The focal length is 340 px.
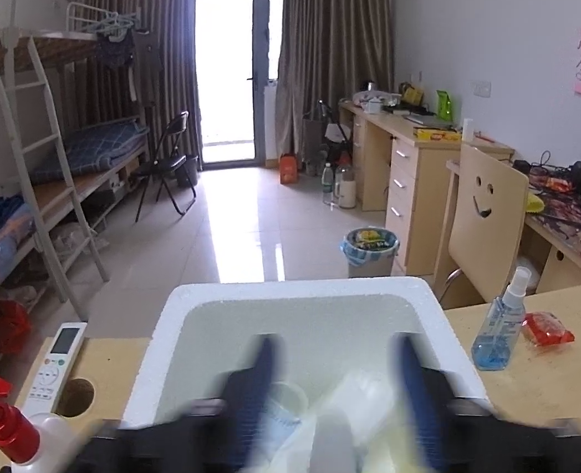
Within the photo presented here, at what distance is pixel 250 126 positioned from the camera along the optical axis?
352.4cm

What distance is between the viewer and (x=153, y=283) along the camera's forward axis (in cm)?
180.1

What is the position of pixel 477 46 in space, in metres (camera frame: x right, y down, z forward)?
(1.085, -1.184, 1.611)

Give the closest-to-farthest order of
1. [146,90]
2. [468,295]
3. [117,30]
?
[468,295] → [117,30] → [146,90]

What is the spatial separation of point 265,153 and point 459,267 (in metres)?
2.86

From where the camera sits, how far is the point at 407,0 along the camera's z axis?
246.5cm

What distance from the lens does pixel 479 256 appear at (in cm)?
93.0

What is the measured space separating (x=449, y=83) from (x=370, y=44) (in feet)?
4.34

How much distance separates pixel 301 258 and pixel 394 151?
2.646ft

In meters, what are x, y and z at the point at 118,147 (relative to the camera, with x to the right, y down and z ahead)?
(-1.499, -0.766, 2.622)

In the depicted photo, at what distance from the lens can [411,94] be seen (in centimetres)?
241.7

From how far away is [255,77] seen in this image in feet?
10.70

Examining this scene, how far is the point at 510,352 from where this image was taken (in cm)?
30.7

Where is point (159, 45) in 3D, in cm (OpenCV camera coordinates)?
(-135.4, -188.4, 283.3)

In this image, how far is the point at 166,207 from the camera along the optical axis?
277.0 centimetres

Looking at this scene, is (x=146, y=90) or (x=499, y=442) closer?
(x=499, y=442)

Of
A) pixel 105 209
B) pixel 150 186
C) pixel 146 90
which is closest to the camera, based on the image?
pixel 105 209

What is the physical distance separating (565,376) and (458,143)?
135.8cm

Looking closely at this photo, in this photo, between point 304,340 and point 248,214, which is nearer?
point 304,340

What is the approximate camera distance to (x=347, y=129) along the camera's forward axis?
2.88 meters

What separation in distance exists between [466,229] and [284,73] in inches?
107.68

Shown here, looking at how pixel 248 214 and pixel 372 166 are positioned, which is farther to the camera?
pixel 248 214

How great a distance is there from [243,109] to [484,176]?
9.910 feet
